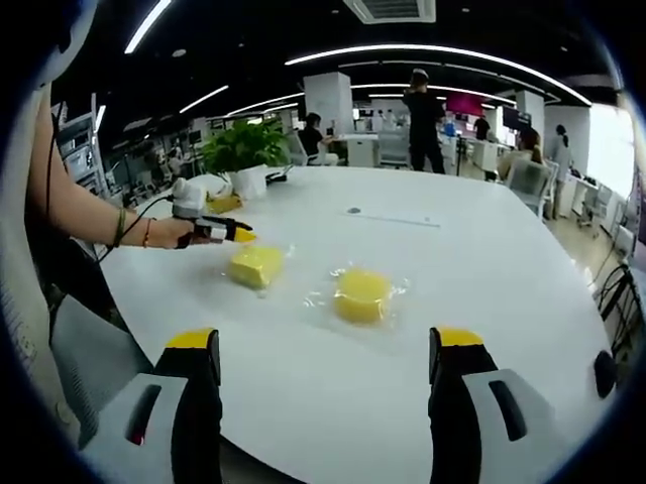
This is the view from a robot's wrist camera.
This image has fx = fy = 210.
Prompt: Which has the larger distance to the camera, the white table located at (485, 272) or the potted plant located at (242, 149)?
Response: The potted plant, it's more distant.

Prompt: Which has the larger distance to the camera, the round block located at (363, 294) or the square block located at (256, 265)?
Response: The square block, it's more distant.

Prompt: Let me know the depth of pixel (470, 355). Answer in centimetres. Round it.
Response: About 7cm from the camera.

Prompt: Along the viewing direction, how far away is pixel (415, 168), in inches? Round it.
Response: Roughly 103in from the viewpoint.

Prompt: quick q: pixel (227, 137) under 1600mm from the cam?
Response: Yes.

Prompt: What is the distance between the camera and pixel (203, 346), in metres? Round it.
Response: It's roughly 0.08m from the lens.

